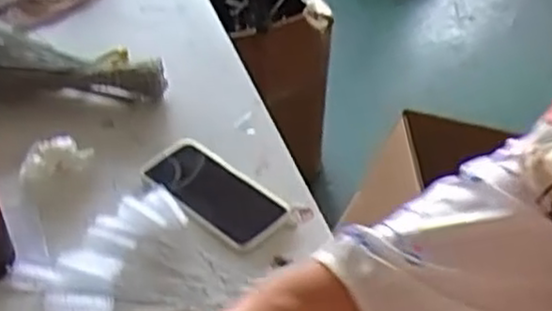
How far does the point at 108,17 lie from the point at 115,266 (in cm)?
49.3

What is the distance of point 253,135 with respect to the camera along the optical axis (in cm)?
88.1

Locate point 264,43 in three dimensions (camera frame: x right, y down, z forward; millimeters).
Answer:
(-24, -220, 1474)

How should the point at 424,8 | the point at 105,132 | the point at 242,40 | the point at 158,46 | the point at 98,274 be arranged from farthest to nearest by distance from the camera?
the point at 424,8, the point at 242,40, the point at 158,46, the point at 105,132, the point at 98,274

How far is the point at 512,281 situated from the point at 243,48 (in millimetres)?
1142

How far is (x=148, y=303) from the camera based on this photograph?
25.50 inches

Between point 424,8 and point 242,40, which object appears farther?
point 424,8

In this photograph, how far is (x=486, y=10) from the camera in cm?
252.8

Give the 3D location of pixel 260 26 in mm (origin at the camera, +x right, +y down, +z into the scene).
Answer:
(-31, -249, 1449)

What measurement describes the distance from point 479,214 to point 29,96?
652 millimetres

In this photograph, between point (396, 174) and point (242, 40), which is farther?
point (242, 40)

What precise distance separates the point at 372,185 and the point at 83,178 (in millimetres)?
485

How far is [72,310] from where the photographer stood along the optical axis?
607 millimetres

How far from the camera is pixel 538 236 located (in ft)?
1.204

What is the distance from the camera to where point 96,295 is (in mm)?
630

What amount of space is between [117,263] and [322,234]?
8.48 inches

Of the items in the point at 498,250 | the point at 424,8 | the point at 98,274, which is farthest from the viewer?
the point at 424,8

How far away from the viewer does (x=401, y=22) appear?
283.1 centimetres

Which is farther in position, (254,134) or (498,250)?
(254,134)

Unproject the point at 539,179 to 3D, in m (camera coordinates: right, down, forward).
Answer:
(0.127, 0.012, 0.370)

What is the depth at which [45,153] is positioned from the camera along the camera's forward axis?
796 mm

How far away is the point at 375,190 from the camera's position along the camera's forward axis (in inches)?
44.72

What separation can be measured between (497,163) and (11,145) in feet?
2.082
